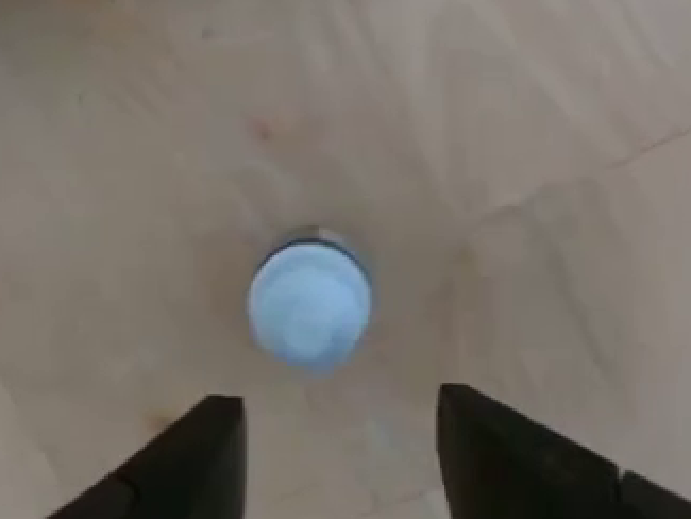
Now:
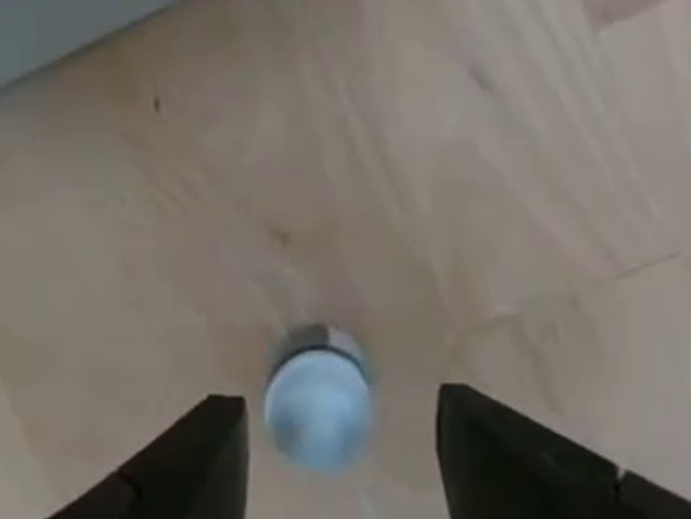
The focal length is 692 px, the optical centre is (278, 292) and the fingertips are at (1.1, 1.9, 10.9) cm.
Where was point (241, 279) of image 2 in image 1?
[220, 182]
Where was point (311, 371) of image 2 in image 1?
[301, 265]
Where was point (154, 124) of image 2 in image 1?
[110, 14]
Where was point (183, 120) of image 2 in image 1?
[143, 6]
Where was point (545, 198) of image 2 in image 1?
[553, 70]
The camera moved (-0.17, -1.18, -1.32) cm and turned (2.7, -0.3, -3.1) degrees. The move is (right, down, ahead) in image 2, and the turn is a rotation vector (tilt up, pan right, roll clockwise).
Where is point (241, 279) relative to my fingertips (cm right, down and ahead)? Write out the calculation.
Same point in image 1: (220, 182)
Lens distortion: small
Without the rotation = (220, 182) rotated by (-2.7, 0.3, 3.1) degrees = (229, 212)
Disparity in y = 212 − 279 = -67 px
Pixels from centre = 212 − 292 = -80 px
Depth = (focal length × move down − pixels from centre × move ahead) ÷ disparity = (692 × (-1.18) − (-80) × (-1.32)) ÷ (-67) = (-816.56 − 105.6) ÷ (-67) = -922.16 ÷ (-67) = 13.8 cm
Right of the camera = (x − centre x) × depth ÷ focal length = (241 − 278) × 13.8 ÷ 692 = -0.7 cm
Down from the camera = (y − centre y) × depth ÷ focal length = (279 − 292) × 13.8 ÷ 692 = -0.3 cm
Offset = (right, down, depth) − fingertips = (-0.7, -0.3, 13.8) − (1.1, 1.9, 10.9) = (-1.8, -2.2, 2.9) cm
Between the fingers? no
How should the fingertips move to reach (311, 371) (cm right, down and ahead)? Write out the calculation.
Same point in image 1: (301, 265)
Lens distortion: small
Without the rotation = (301, 265) rotated by (-2.7, 0.3, 3.1) degrees = (305, 299)
Disparity in y = 299 − 371 = -72 px
Pixels from centre = 299 − 292 = 7 px
Depth = (focal length × move down − pixels from centre × move ahead) ÷ disparity = (692 × (-1.18) − 7 × (-1.32)) ÷ (-72) = (-816.56 − (-9.24)) ÷ (-72) = -807.32 ÷ (-72) = 11.2 cm
Right of the camera = (x − centre x) × depth ÷ focal length = (311 − 278) × 11.2 ÷ 692 = 0.5 cm
Down from the camera = (y − centre y) × depth ÷ focal length = (371 − 292) × 11.2 ÷ 692 = 1.3 cm
Offset = (right, down, depth) − fingertips = (0.5, 1.3, 11.2) − (1.1, 1.9, 10.9) = (-0.6, -0.6, 0.3) cm
Between the fingers? yes
